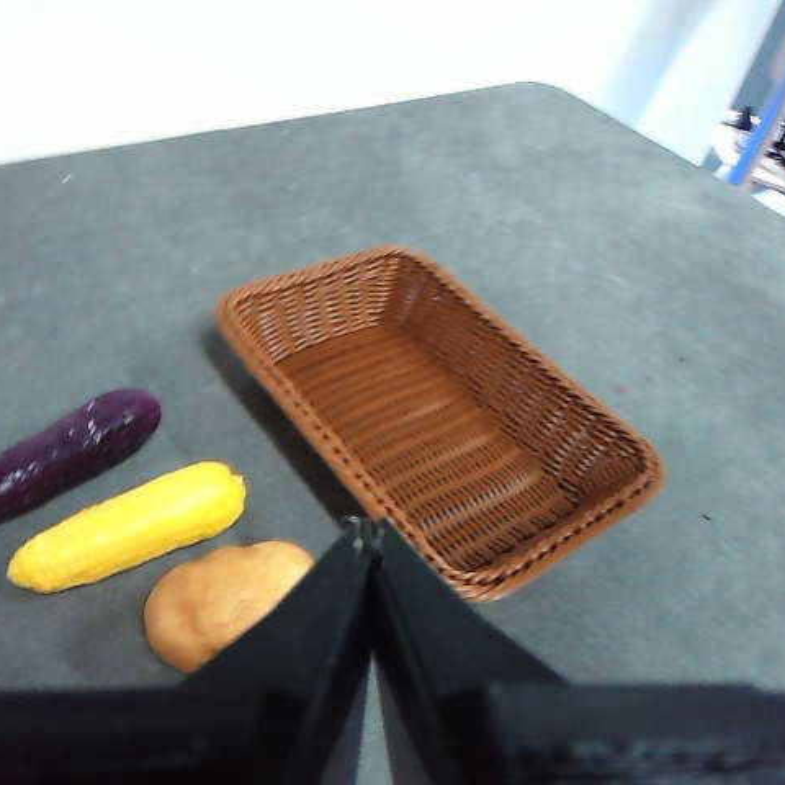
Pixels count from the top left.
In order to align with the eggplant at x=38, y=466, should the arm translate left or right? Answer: Left
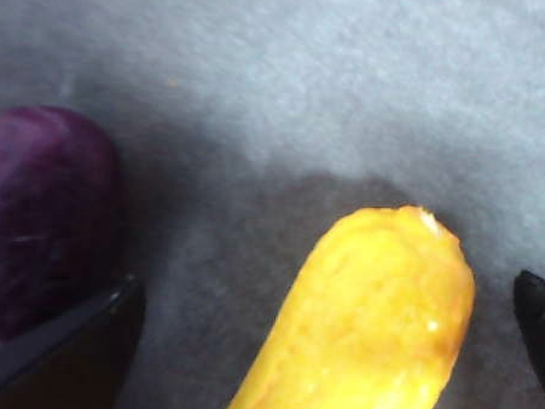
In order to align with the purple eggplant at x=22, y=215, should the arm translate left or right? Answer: Left
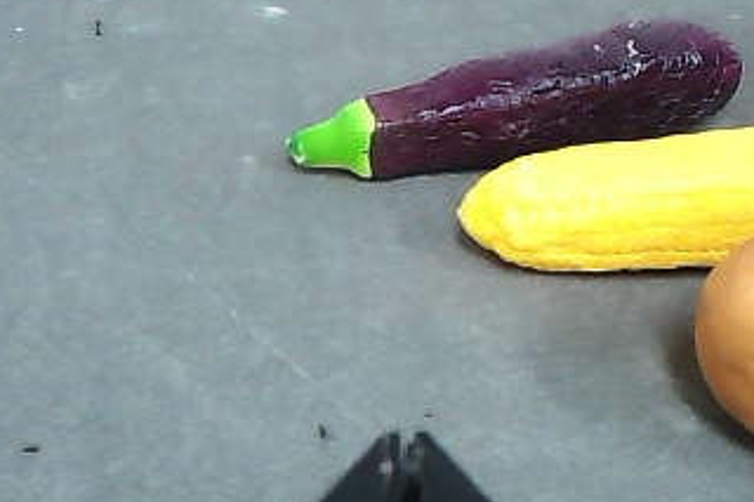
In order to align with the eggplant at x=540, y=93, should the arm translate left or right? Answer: Right
